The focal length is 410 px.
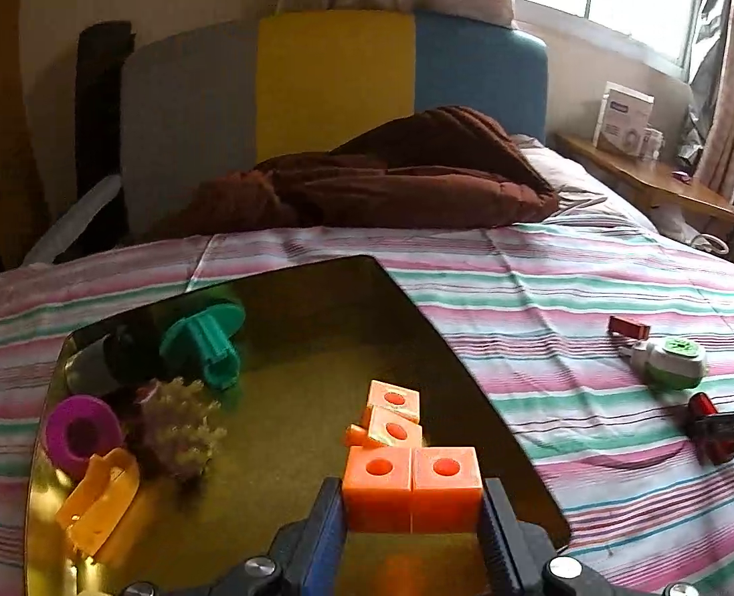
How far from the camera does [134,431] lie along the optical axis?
19.7cm

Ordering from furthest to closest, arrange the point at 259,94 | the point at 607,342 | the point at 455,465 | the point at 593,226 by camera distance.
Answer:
the point at 259,94
the point at 593,226
the point at 607,342
the point at 455,465

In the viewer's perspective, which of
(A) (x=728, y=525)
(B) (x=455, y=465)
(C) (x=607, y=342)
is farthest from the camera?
(C) (x=607, y=342)

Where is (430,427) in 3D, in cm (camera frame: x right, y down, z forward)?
(4.3, 8.7, 26.6)

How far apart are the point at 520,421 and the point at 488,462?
71 millimetres

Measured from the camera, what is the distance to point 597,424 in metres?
0.27

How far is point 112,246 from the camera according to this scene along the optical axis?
3.267 feet

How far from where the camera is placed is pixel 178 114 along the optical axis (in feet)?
2.90

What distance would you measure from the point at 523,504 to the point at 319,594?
0.15 metres

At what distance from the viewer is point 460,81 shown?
3.051 feet

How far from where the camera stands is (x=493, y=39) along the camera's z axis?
2.938ft

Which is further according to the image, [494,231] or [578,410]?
[494,231]

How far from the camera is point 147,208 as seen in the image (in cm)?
96.7

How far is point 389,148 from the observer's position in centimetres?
69.0

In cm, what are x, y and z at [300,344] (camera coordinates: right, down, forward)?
(-5.5, 3.8, 33.7)

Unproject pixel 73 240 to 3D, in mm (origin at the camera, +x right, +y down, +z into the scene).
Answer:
(-615, -154, 701)

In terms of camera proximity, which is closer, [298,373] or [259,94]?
[298,373]

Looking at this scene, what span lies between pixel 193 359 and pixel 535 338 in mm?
296

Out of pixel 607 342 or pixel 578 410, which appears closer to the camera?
pixel 578 410

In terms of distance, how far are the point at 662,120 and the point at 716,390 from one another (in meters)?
1.50

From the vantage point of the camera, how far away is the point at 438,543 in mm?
198

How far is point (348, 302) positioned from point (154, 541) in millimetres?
248

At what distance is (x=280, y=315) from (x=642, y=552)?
334 mm
